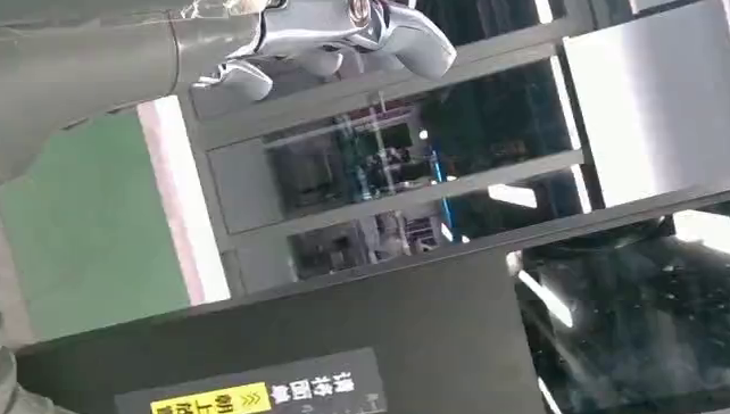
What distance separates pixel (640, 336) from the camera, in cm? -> 33.0
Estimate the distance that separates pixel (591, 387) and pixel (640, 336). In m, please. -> 0.046
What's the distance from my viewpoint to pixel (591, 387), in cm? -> 33.5
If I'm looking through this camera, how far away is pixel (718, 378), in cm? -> 32.7
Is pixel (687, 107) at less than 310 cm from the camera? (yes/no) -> yes
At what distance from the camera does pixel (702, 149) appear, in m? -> 2.097
